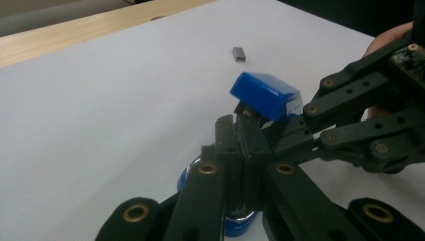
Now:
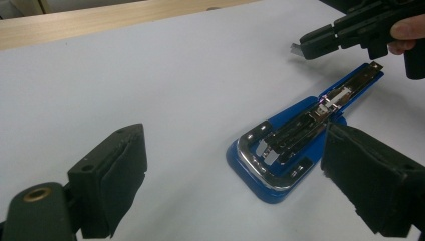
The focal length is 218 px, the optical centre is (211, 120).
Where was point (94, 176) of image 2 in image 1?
on the gripper
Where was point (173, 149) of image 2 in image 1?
[114, 193]
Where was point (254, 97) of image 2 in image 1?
[206, 111]
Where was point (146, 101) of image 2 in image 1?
[79, 139]
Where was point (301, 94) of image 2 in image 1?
hidden
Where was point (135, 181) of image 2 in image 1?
on the gripper
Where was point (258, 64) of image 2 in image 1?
[208, 72]
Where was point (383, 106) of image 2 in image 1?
hidden
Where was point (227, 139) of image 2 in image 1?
[178, 167]
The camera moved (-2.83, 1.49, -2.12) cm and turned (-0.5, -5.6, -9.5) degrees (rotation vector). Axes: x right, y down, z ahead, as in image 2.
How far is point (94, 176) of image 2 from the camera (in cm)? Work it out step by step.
Match in image 1: it moves with the camera, so can't triangulate
Depth by eye: about 6.2 cm
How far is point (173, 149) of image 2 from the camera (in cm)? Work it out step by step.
Match in image 1: (114, 193)
Lens distortion: small
Corrected for the turn = (114, 193) rotated by (0.5, 5.6, 9.5) degrees = (129, 174)
Disparity in x = 129 - 173 = -44 px
Pixels from centre = 129 - 211 = -82 px
Depth = (focal length * move right - pixels from centre * move ahead) / disparity = (218 * (-2.83) - (-82) * (-2.12)) / (-44) = (-616.94 - 173.84) / (-44) = -790.78 / (-44) = 18.0 cm
